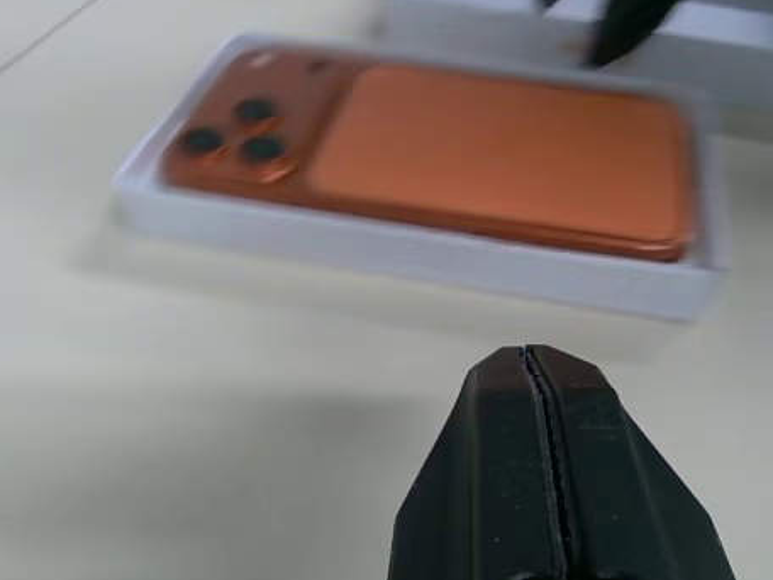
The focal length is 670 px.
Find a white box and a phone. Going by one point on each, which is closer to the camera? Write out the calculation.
White box: pixel (587, 280), depth ~ 18.8 cm
Phone: pixel (387, 112), depth ~ 21.9 cm
Depths: 18.8 < 21.9
Answer: white box
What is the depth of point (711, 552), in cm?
6.1
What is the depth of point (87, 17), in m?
0.28
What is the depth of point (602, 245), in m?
0.18
